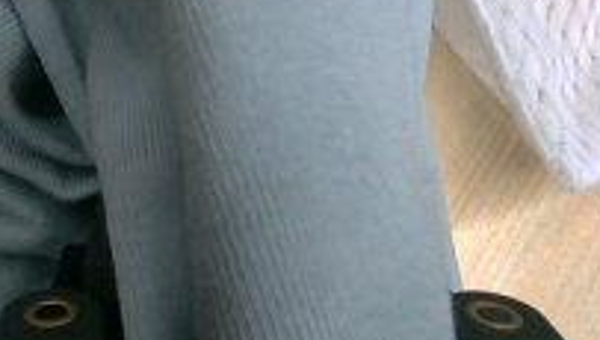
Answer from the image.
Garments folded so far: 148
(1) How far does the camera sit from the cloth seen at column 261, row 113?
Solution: Relative to the camera, the cloth seen at column 261, row 113 sits at a depth of 0.065 m.
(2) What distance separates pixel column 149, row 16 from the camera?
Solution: Pixel column 149, row 16 appears at a camera distance of 0.071 m.
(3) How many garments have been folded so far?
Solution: 148 garments
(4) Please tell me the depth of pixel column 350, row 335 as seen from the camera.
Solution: The range from the camera to pixel column 350, row 335 is 0.063 m.
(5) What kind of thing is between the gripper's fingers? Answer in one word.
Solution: Fabric
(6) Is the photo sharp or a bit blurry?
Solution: The photo is a bit blurry and low in detail.
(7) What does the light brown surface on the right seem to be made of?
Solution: Wood or wood-look material
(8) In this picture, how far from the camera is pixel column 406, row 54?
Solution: Pixel column 406, row 54 sits 0.078 m from the camera.
